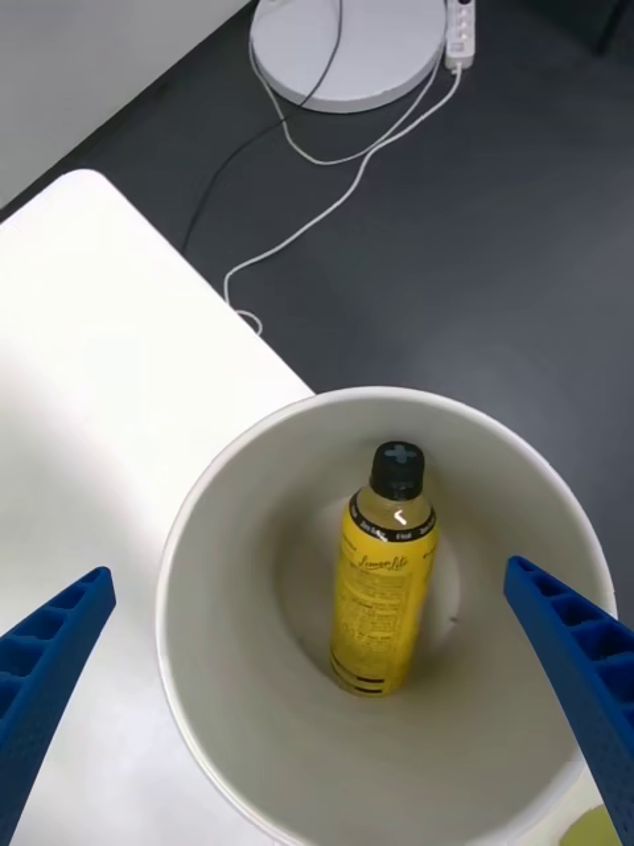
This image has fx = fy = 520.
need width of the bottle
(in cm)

6.0 centimeters

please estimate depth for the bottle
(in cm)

32.3 centimeters

